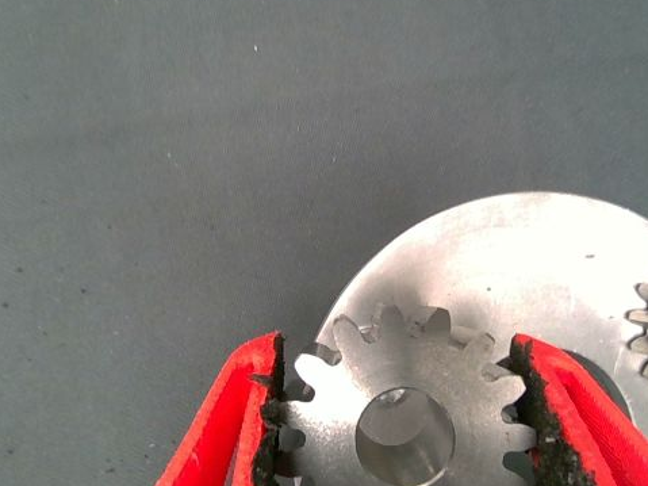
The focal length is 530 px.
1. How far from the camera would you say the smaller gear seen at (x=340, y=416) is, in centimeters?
8.1 cm
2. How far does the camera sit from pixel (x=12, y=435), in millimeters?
149 mm
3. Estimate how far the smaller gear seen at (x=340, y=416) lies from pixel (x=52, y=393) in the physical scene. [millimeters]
105 mm
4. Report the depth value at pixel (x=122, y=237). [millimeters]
151 mm
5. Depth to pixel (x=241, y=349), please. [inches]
3.4 in
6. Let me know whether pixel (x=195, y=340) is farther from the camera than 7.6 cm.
yep
